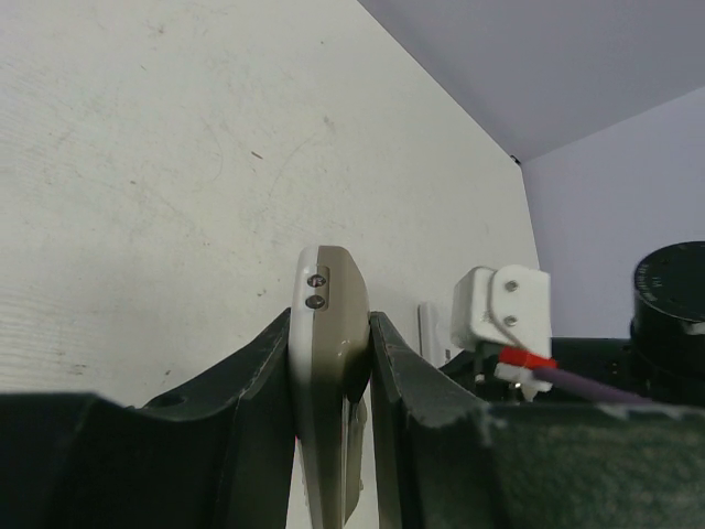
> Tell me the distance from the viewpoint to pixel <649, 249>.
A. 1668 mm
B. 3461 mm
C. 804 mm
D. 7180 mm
C. 804 mm
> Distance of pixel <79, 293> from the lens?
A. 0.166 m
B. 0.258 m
B. 0.258 m
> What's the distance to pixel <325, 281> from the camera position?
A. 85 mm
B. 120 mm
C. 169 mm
B. 120 mm
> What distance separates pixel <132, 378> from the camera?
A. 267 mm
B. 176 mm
A. 267 mm
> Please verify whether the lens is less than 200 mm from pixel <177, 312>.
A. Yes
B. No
B. No
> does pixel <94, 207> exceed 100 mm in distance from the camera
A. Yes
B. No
A. Yes
